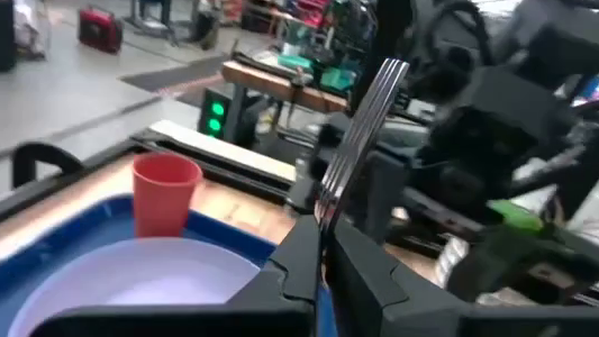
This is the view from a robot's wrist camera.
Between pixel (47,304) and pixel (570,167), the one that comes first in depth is pixel (47,304).
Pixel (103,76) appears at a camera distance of 330.7 cm.
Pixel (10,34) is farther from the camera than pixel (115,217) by 222.5 cm.
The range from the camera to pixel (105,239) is 44.8 cm.
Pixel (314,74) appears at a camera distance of 168.0 cm.
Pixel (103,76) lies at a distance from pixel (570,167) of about 363.0 cm.
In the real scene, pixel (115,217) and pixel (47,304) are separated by 17.6 cm, point to point.
